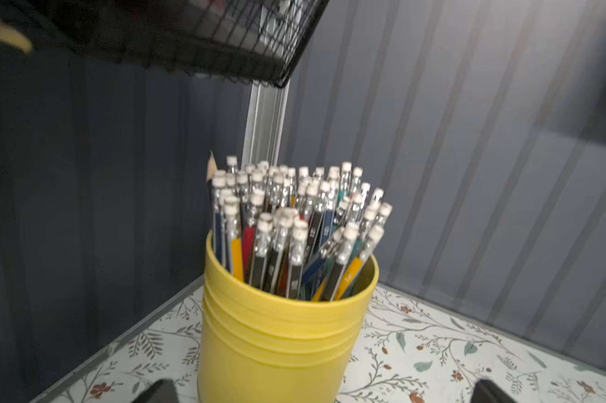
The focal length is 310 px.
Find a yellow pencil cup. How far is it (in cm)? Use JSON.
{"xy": [275, 343], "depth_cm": 16.6}
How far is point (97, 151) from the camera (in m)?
0.271
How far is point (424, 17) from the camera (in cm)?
41.4
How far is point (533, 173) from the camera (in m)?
0.428
